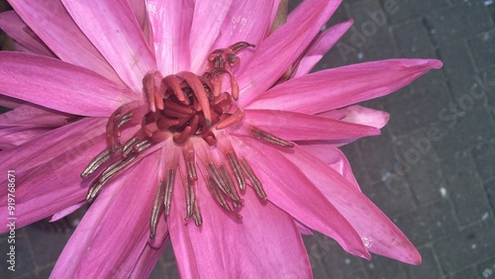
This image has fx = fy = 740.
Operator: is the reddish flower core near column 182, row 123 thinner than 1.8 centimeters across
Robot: no
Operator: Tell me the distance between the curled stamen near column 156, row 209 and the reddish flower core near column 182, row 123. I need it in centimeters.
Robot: around 2.2 centimeters
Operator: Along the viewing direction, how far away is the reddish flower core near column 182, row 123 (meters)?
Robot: around 0.183 meters
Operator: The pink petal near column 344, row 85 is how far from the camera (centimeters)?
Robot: around 18.6 centimeters
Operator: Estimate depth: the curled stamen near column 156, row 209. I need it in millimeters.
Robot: around 180 millimeters
